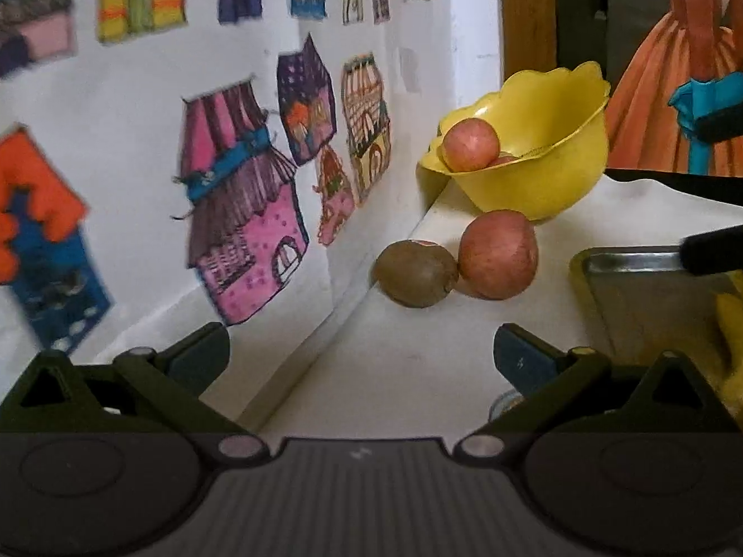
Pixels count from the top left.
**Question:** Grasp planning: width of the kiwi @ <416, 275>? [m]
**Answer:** Approximately 0.059 m.

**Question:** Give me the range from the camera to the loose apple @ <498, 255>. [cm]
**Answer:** 29.0 cm from the camera.

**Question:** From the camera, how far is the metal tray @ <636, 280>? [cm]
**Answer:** I'd say 31.2 cm.

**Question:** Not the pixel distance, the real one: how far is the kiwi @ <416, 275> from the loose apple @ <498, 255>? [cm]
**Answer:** roughly 6.3 cm

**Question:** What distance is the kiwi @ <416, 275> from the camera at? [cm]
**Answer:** Estimated at 30.5 cm.

